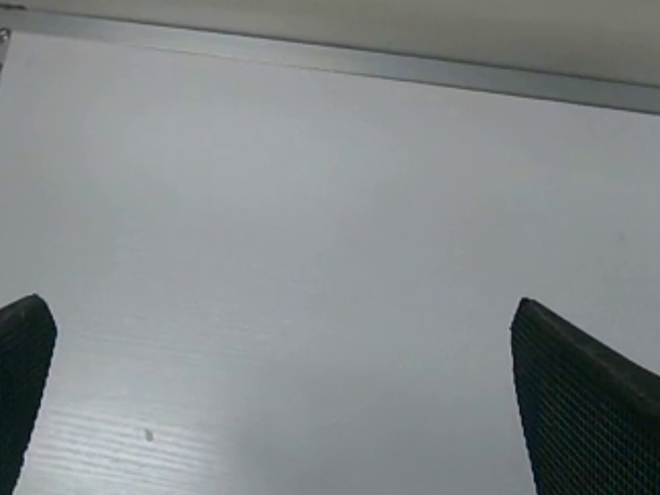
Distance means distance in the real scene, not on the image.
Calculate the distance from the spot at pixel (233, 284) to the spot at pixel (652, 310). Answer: 11.9 inches
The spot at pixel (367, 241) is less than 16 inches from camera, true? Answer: No
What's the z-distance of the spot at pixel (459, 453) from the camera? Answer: 21.6 inches
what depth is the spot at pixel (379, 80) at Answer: 24.2 inches
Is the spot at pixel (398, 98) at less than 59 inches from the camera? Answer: Yes
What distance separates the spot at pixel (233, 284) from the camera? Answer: 22.3 inches
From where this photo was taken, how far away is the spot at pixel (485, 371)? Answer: 22.2 inches
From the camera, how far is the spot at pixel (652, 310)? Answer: 23.0 inches
